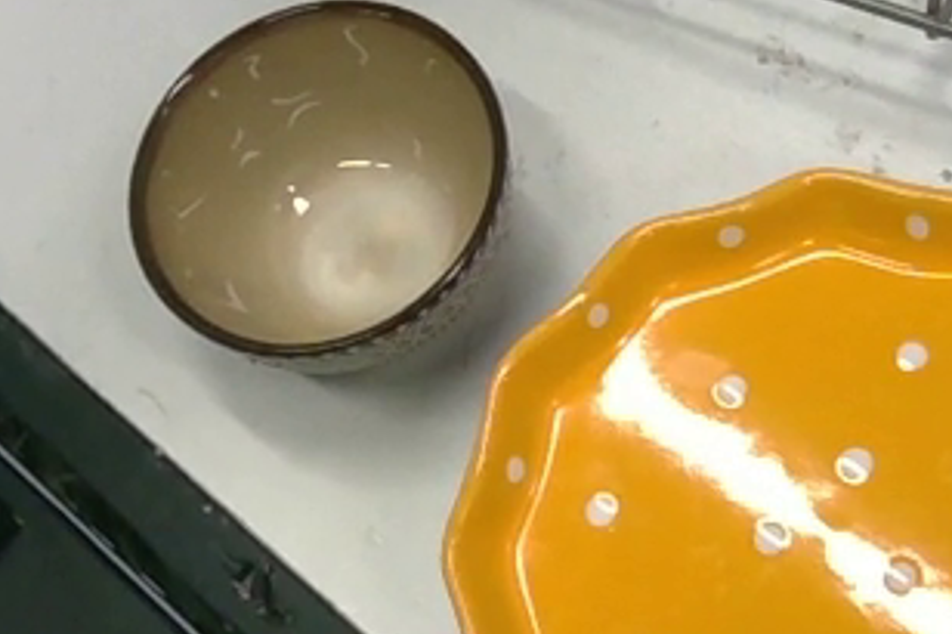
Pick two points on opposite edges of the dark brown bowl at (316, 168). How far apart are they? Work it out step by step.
Physical size ≈ 10.6 cm
Edges: (146, 134), (492, 227)
Size in the image = √((492 − 146)² + (227 − 134)²) = 358 px
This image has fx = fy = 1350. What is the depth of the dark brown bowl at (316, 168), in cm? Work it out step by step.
Distance from the camera = focal length × physical size / size in the image = 1350 × 10.6 / 358 = 40.0 cm
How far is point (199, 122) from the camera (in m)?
0.403
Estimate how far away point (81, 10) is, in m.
0.488
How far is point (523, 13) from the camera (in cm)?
45.4
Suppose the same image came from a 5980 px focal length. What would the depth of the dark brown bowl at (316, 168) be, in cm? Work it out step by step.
Distance from the camera = focal length × physical size / size in the image = 5980 × 10.6 / 358 = 177.1 cm
